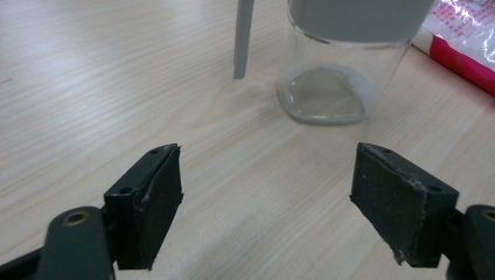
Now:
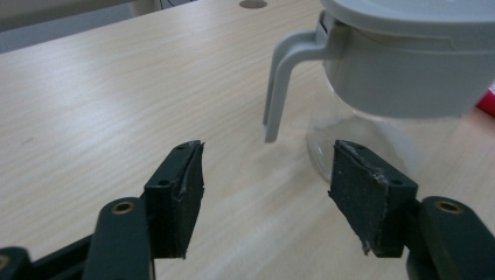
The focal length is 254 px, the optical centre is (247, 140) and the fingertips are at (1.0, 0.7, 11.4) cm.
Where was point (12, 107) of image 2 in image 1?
out of view
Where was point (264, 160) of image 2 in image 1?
[235, 100]
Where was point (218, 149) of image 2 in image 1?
[192, 91]
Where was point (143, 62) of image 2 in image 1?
[123, 16]
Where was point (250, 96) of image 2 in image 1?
[227, 48]
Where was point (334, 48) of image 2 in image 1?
out of view
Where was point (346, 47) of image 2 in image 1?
out of view
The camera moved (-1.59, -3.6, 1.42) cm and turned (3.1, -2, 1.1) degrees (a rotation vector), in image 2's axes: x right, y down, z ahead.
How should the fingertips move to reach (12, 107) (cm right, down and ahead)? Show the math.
In image 1: out of view, so can't triangulate
Depth ≈ 23.9 cm
Right of the camera ≈ -22.4 cm
Down from the camera ≈ -3.1 cm
Offset = (right, down, depth) - fingertips = (-22.4, -3.1, 23.9) - (1.0, 0.7, 11.4) = (-23.4, -3.8, 12.5) cm
Between the fingers? no
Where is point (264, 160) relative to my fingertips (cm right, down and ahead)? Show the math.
In image 1: (235, 100)
Lens distortion: small
Corrected for the turn = (235, 100) rotated by (-3.1, 2, -1.1) degrees = (243, 114)
Shift in y = 114 - 160 = -46 px
Pixels from centre = 114 - 140 = -26 px
Depth = (focal length * move down - pixels from centre * move ahead) / shift = (254 * (-3.6) - (-26) * 1.42) / (-46) = (-914.4 - (-36.92)) / (-46) = -877.48 / (-46) = 19.1 cm
Right of the camera = (x - centre x) * depth / focal length = (264 - 247) * 19.1 / 254 = 1.3 cm
Down from the camera = (y - centre y) * depth / focal length = (160 - 140) * 19.1 / 254 = 1.5 cm
Offset = (right, down, depth) - fingertips = (1.3, 1.5, 19.1) - (1.0, 0.7, 11.4) = (0.3, 0.8, 7.7) cm
Between the fingers? no
